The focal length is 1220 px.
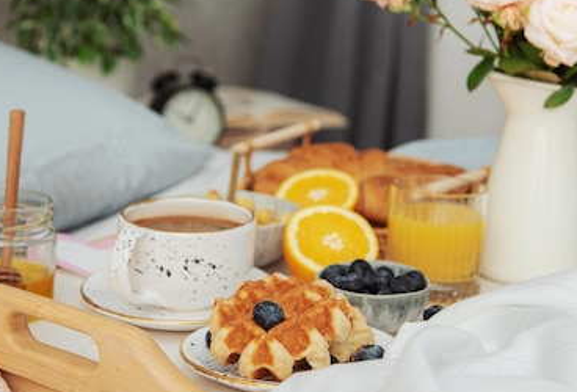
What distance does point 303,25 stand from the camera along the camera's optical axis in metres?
3.12

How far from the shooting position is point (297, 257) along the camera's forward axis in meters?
1.19

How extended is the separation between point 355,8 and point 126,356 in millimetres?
2228

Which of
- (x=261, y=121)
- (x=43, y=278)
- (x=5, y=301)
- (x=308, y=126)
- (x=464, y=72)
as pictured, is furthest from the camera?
(x=464, y=72)

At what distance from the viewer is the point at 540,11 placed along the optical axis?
3.66 feet

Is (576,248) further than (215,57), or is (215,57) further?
(215,57)

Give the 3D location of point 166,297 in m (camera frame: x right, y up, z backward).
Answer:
(-0.10, -0.08, -1.03)

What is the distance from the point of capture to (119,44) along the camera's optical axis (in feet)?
8.24

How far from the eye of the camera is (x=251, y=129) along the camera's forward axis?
239 centimetres

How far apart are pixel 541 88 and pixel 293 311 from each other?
1.35 feet

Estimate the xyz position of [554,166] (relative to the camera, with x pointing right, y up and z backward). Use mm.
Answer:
(267, 29, -1239)

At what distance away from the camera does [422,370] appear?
744mm

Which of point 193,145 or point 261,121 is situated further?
point 261,121

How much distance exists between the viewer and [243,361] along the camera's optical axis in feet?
2.94

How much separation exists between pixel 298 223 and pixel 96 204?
1.13 feet

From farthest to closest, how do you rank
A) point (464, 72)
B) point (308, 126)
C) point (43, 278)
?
point (464, 72) > point (308, 126) > point (43, 278)

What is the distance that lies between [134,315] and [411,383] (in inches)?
14.3

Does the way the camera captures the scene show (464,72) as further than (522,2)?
Yes

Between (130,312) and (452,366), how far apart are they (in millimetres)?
333

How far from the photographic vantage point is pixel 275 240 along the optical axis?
1246 mm

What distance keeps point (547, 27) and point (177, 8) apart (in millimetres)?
2105

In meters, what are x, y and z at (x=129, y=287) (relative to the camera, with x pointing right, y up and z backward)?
(-0.13, -0.08, -1.02)

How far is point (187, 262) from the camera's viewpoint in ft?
3.34
